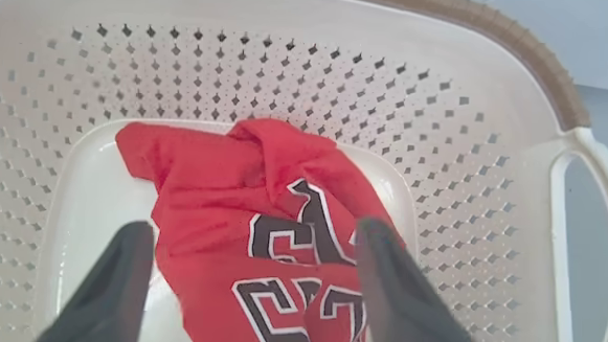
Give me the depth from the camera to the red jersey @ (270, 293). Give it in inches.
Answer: 9.6
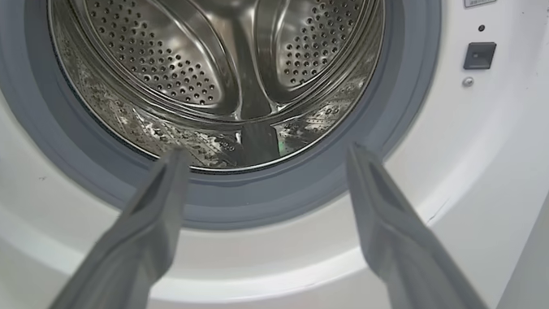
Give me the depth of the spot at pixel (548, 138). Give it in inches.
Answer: 13.3
